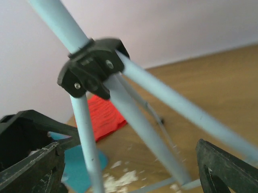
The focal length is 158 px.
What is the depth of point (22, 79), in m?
0.663
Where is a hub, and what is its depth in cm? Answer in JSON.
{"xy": [90, 67], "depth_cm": 12.2}
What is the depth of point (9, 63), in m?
0.632
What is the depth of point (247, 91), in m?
0.356
